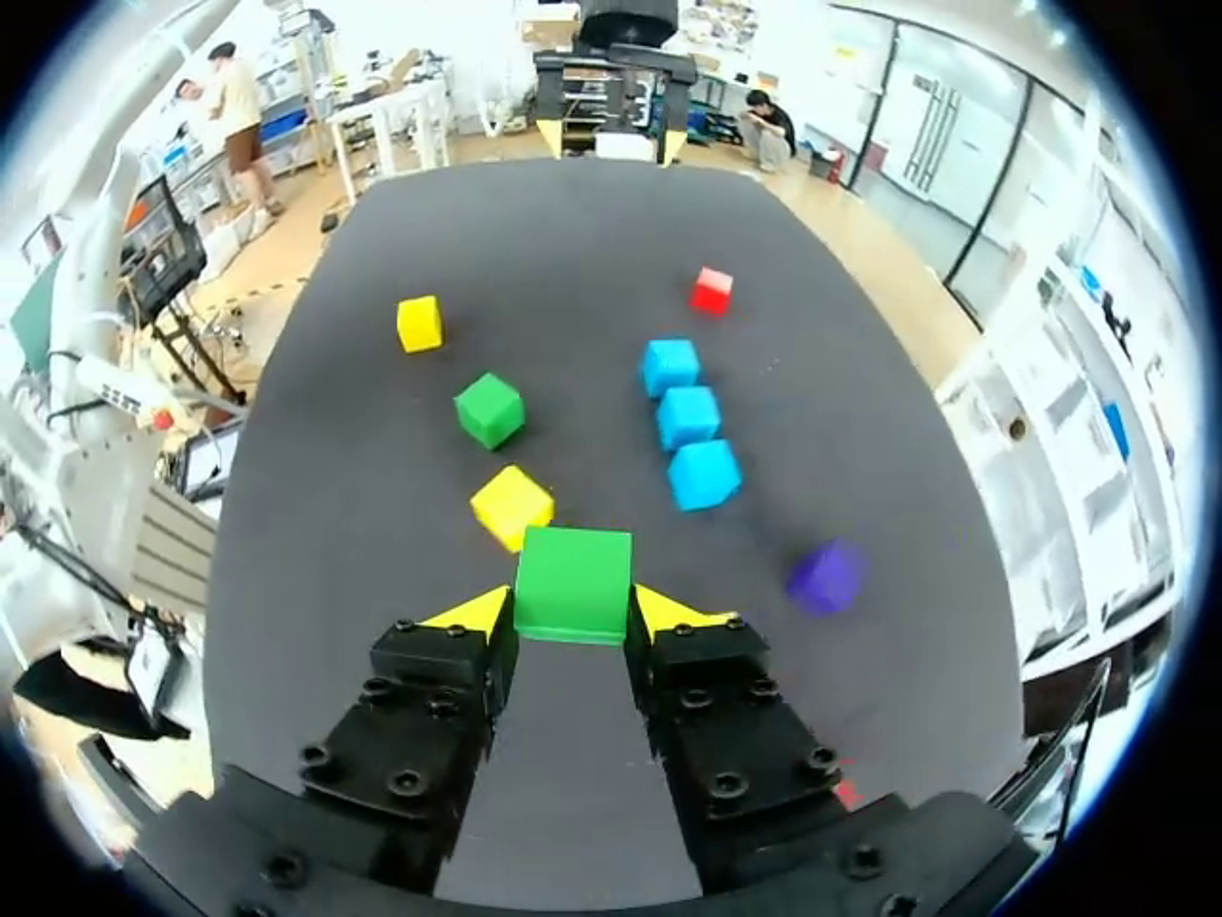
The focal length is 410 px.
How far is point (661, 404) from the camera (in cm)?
26.1
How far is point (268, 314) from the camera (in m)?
1.420
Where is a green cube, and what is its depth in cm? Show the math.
Location: (573, 581)
Endpoints: (516, 582), (630, 590)
Size in pixels = √((630 - 516)² + (590 - 582)²) = 114 px
Real size ≈ 3.0 cm
Depth = focal length × real size / size in pixels = 410 × 3.0 / 114 = 10.8 cm
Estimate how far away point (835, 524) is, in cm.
24.0
